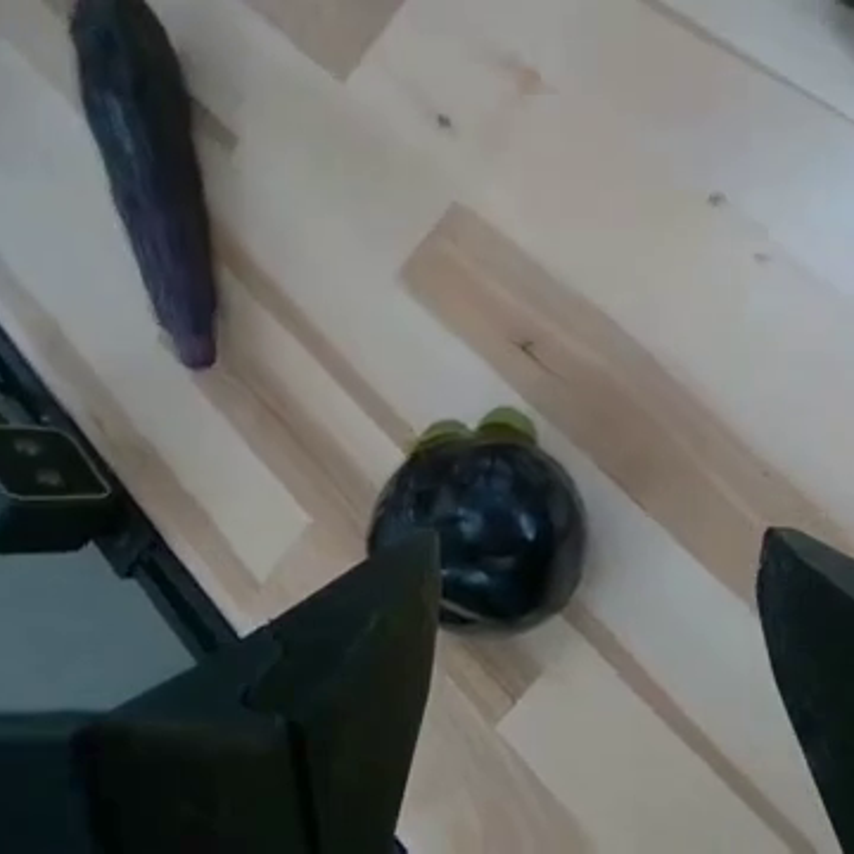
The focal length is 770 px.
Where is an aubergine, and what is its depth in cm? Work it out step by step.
Position in the image: (134, 93)
Edge pixels: (111, 193), (200, 168)
Span in pixels = √((200 − 111)² + (193 − 168)²) = 92 px
Physical span ≈ 3.6 cm
Distance from the camera = focal length × physical span / span in pixels = 770 × 3.6 / 92 = 30.1 cm
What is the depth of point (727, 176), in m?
0.250
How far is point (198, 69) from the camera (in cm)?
33.5
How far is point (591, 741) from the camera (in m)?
0.248
